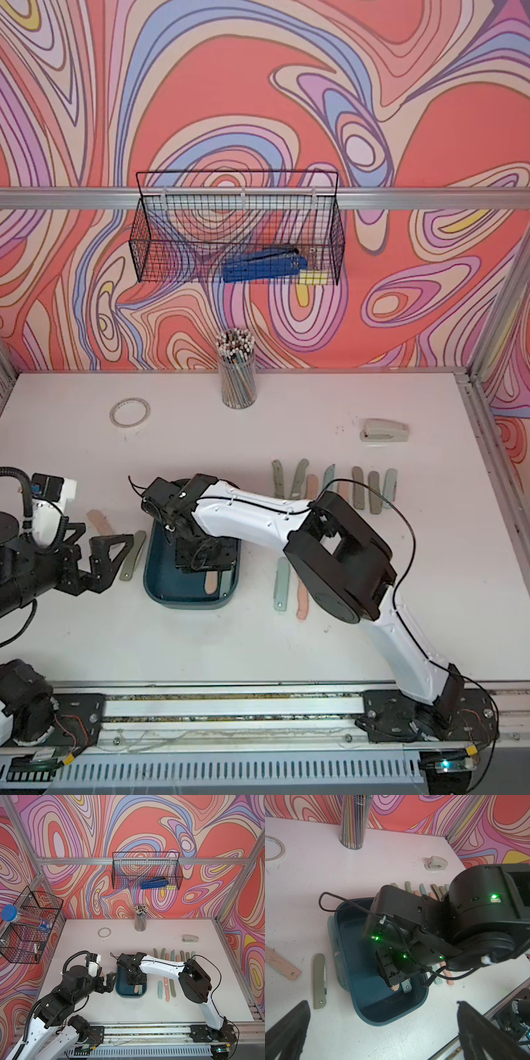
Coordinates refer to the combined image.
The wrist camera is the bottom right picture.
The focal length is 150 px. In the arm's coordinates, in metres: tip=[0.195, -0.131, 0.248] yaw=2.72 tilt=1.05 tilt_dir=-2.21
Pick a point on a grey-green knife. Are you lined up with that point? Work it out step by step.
Grey-green knife: at (319, 980)
Where the gripper would land if lowered straight down: (338, 1017)
Offset right in the image ≈ -0.046 m
Offset up in the image ≈ 0.058 m
Image right, in the arm's axes = (cos(yaw), sin(yaw)) = (cos(2.72), sin(2.72)) = (-0.912, 0.409)
Image up, in the arm's axes = (-sin(yaw), cos(yaw)) = (-0.409, -0.912)
Move = offset right * image right + offset up * image up = -0.046 * (-0.912, 0.409) + 0.058 * (-0.409, -0.912) = (0.018, -0.072) m
Target = tip + move = (0.195, -0.131) + (0.018, -0.072) = (0.213, -0.203) m
Distance to move = sqrt(0.018^2 + (-0.072)^2) = 0.074 m
Lined up (within 0.02 m)? 0.074 >= 0.02, so no
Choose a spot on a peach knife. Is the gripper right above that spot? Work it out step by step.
Peach knife: at (275, 961)
Where the gripper would land if lowered straight down: (338, 1017)
Offset right in the image ≈ -0.132 m
Offset up in the image ≈ 0.087 m
Image right, in the arm's axes = (cos(yaw), sin(yaw)) = (cos(2.72), sin(2.72)) = (-0.912, 0.409)
Image up, in the arm's axes = (-sin(yaw), cos(yaw)) = (-0.409, -0.912)
Move = offset right * image right + offset up * image up = -0.132 * (-0.912, 0.409) + 0.087 * (-0.409, -0.912) = (0.085, -0.133) m
Target = tip + move = (0.195, -0.131) + (0.085, -0.133) = (0.280, -0.264) m
Distance to move = sqrt(0.085^2 + (-0.133)^2) = 0.158 m
Lined up (within 0.02 m)? 0.158 >= 0.02, so no
